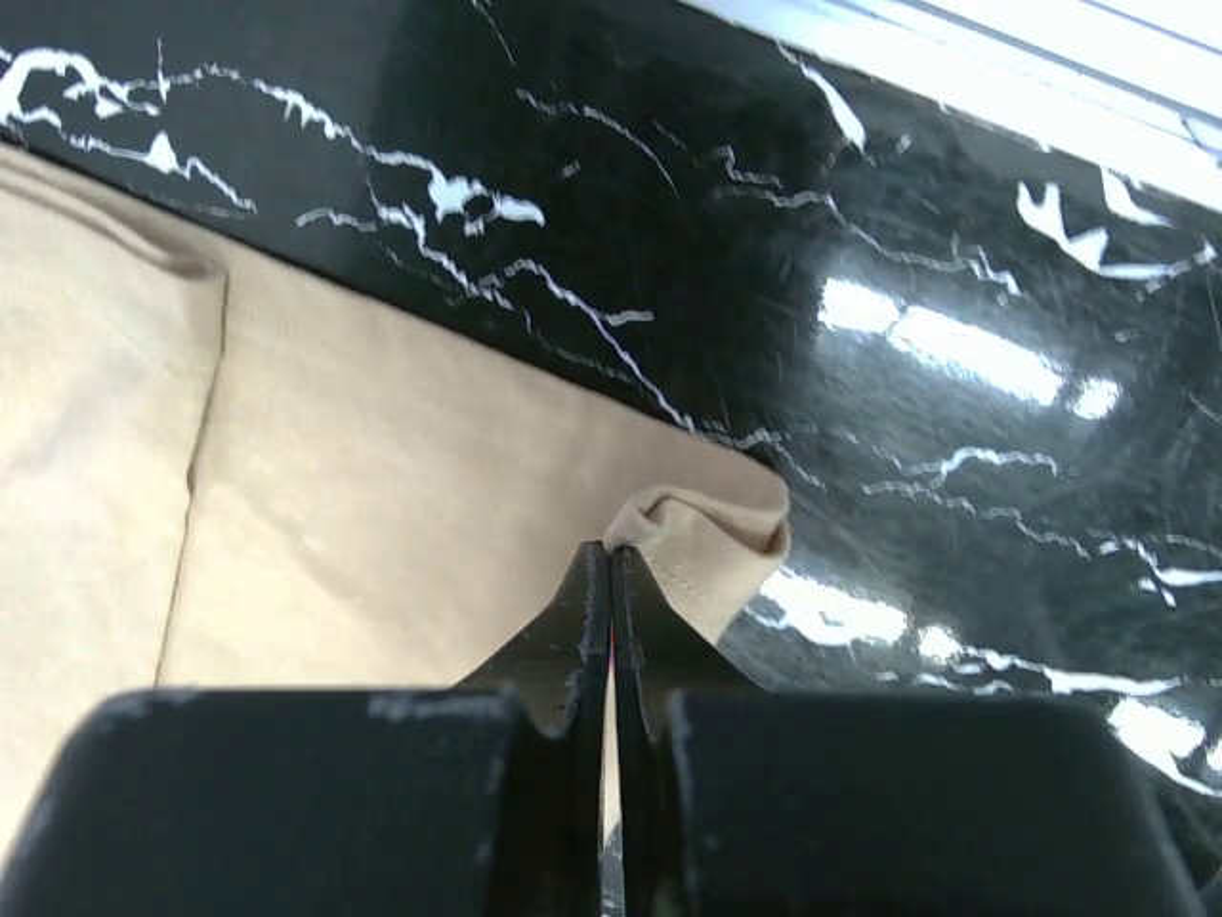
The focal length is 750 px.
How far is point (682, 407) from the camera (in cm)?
17.6
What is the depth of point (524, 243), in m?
0.17
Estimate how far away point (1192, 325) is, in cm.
15.1
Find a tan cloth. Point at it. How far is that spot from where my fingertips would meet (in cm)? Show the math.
Where the fingertips would meet: pixel (609, 564), depth ≈ 14.9 cm
Tan cloth: pixel (401, 482), depth ≈ 19.4 cm
Forward = object depth − fingertip depth = 19.4 − 14.9 = 4.5 cm
Right of the fingertips ≈ -5.4 cm
Down from the fingertips ≈ -1.5 cm
Straight-line distance = √(forward² + right² + down²) = √(4.5² + (-5.4)² + (-1.5)²) = 7.2 cm
